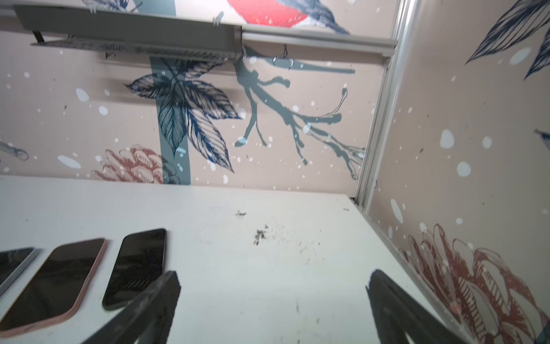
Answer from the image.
<question>The phone case at [46, 323] — depth?</question>
<answer>23.9 cm.</answer>
<question>The phone case at [46, 323] is to the right of the end effector, true?</question>
<answer>No.</answer>
<question>What up/down adjustment of the end effector, in its own frame, centers it on the phone case at [46, 323]?</question>
<answer>Down: 18.0 cm.</answer>
